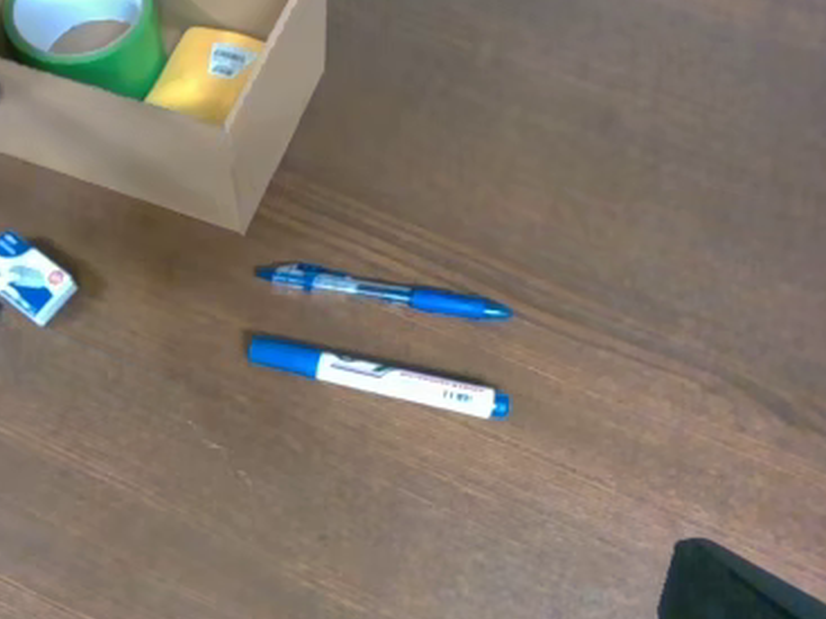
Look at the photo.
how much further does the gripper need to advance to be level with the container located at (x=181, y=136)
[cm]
29.3
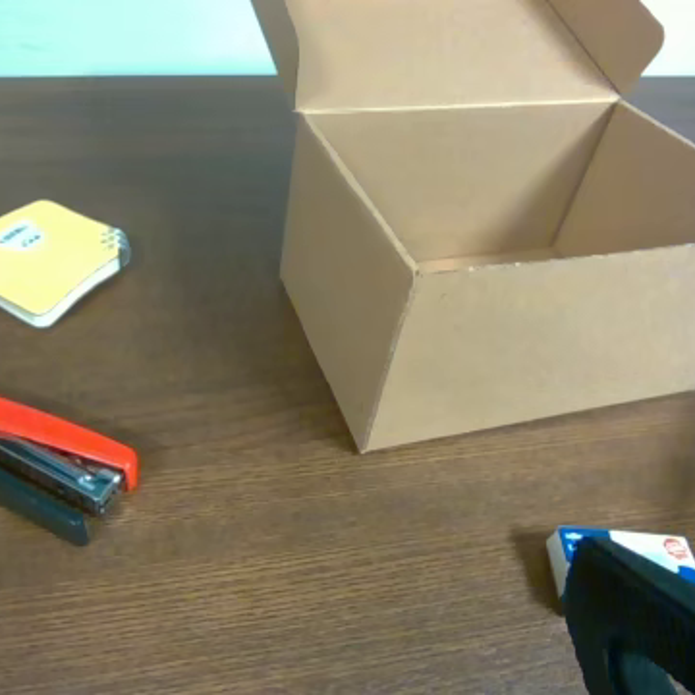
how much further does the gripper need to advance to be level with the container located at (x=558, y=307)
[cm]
15.9
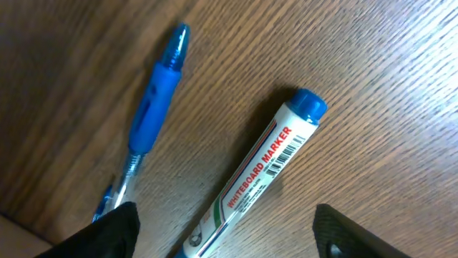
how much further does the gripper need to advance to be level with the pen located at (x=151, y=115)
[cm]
1.7
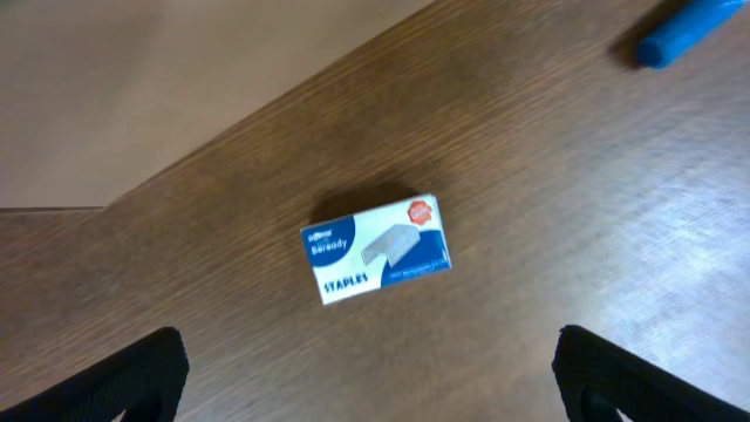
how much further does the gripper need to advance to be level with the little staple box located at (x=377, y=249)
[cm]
5.2
